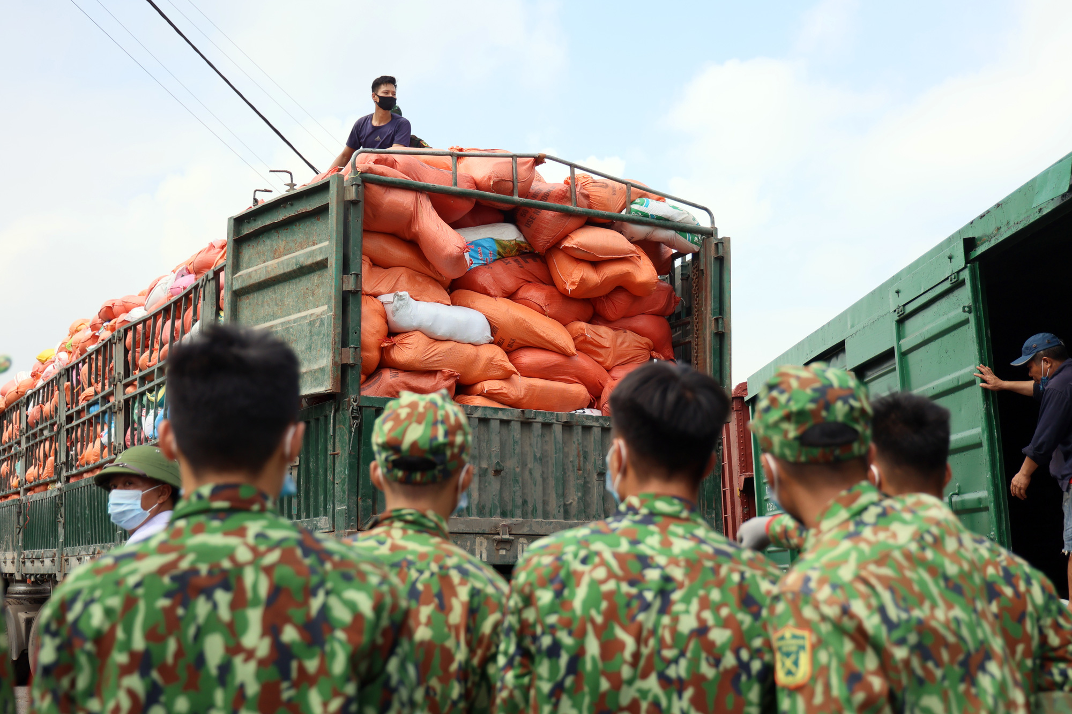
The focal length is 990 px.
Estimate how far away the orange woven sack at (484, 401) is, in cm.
465.6
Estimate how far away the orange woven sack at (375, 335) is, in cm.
440.2
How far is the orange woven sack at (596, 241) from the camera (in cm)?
491.4
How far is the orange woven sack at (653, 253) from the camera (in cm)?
540.6
